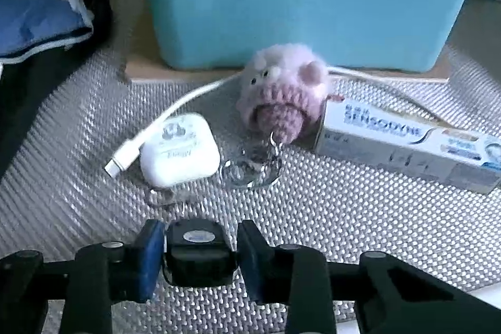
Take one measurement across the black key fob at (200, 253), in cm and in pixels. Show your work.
Physical size ≈ 2.5 cm
Edge pixels: (200, 218), (200, 287)
Size in pixels = 287 − 218 = 69 px
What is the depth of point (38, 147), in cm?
23.8
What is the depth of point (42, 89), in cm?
25.7
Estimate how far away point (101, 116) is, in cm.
25.5
